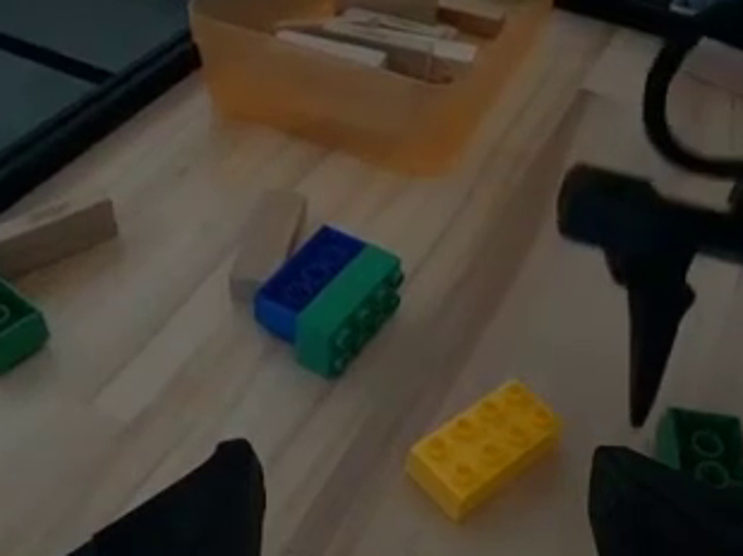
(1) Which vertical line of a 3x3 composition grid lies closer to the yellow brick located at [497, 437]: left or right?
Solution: right
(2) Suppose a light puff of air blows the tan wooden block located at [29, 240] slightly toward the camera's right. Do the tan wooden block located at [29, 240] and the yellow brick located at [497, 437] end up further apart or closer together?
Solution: closer together
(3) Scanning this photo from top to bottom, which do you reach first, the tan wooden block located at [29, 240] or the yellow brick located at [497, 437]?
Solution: the tan wooden block
